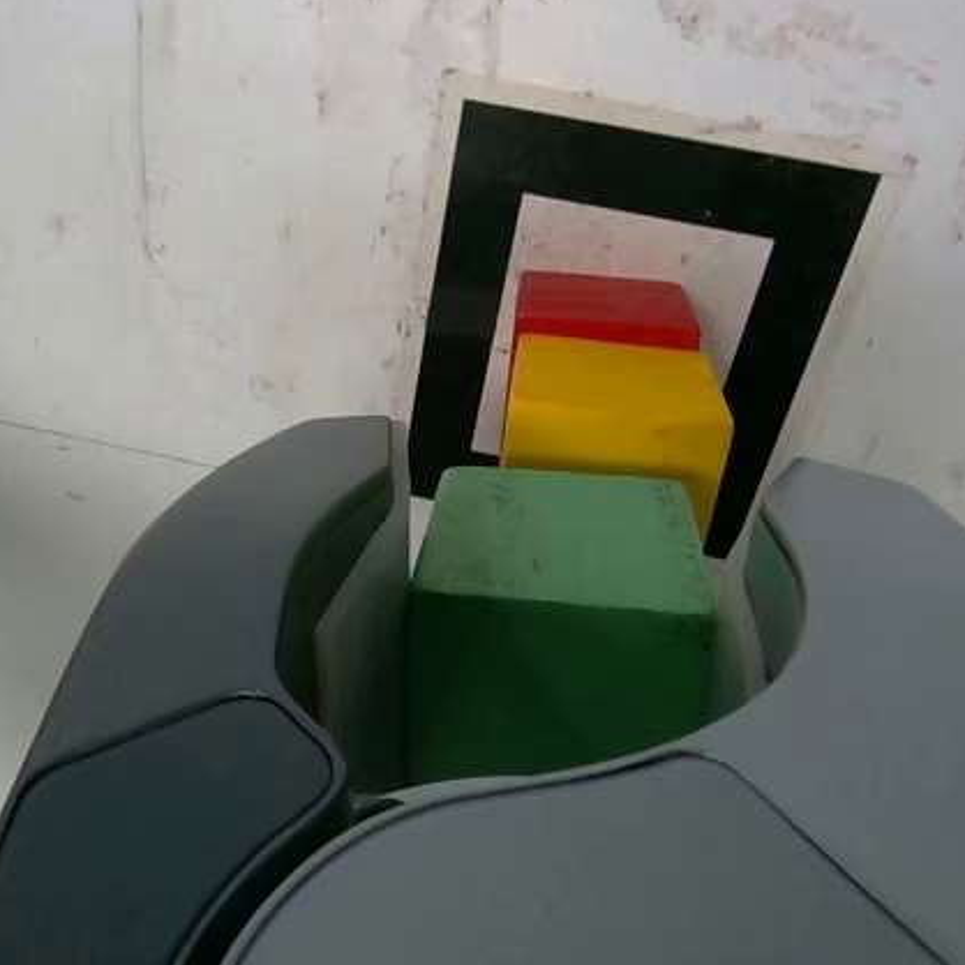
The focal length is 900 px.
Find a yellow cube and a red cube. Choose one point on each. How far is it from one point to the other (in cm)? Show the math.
Yellow cube: at (617, 414), depth ~ 15.4 cm
Red cube: at (603, 305), depth ~ 19.8 cm
Gap across the image ~ 3.1 cm
Depth gap = 19.8 - 15.4 = 4.4 cm
Distance = sqrt(gap across the image**2 + depth gap**2) = sqrt(3.1**2 + 4.4**2) = 5.4 cm
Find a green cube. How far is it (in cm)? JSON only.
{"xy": [559, 610], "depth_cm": 11.0}
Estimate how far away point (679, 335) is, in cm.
18.6
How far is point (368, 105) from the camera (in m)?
0.213
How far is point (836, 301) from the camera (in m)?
0.216
